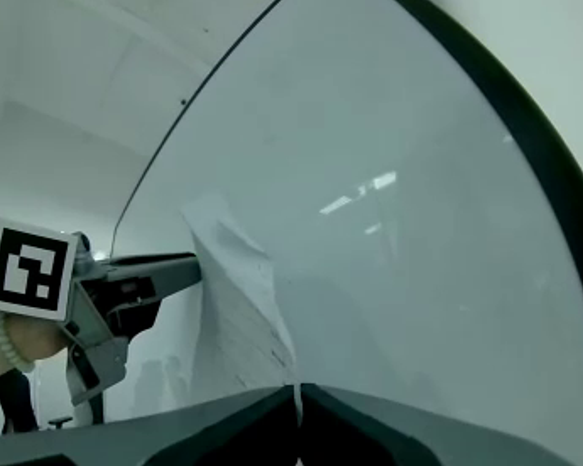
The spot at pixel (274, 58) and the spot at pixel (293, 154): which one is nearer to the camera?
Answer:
the spot at pixel (293, 154)
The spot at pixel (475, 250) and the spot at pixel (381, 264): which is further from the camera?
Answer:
the spot at pixel (381, 264)
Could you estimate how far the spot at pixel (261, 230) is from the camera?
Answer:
about 21.8 cm
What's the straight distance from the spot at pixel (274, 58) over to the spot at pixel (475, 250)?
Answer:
about 33.5 cm
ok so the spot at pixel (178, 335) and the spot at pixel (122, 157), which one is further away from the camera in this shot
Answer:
the spot at pixel (122, 157)
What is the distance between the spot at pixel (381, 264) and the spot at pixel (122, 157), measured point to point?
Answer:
about 377.7 cm
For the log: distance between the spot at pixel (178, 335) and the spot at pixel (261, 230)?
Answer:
about 18.9 cm
